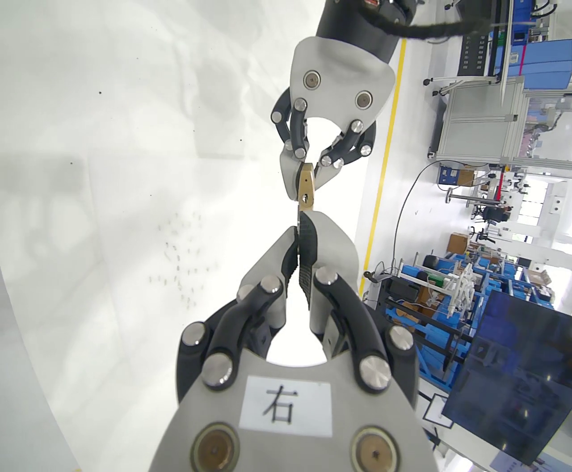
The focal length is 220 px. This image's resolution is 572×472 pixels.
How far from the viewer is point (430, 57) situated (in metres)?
2.290

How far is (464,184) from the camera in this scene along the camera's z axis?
331.5cm

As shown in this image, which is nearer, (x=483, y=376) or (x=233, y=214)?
(x=233, y=214)

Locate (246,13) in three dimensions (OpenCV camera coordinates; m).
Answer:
(-0.055, -0.278, 0.260)

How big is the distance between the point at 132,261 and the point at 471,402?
3007mm

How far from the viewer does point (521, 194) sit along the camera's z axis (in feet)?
17.900

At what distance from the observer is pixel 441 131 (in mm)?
2957

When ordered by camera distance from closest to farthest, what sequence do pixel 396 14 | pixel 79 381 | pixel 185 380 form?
pixel 185 380 < pixel 396 14 < pixel 79 381

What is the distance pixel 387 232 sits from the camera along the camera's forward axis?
2.538 m

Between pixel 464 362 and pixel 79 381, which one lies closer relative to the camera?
pixel 79 381

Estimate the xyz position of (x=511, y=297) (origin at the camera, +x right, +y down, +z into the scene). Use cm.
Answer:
(182.9, 59.7, 159.7)

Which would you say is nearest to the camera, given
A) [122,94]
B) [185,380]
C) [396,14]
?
[185,380]

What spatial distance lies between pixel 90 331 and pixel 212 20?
0.405 m

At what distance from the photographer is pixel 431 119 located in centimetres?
266.3

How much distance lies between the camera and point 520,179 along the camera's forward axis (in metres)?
5.326

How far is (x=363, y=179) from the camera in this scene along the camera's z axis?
0.528 meters

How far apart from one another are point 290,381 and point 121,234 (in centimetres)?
26.1

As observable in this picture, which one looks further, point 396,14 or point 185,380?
point 396,14

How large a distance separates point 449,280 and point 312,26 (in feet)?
12.910

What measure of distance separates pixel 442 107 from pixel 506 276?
4352 mm

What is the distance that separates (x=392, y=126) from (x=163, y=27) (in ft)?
7.569

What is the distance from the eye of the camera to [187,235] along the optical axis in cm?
28.2

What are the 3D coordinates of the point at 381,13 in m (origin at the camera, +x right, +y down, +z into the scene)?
(0.056, -0.126, 0.117)
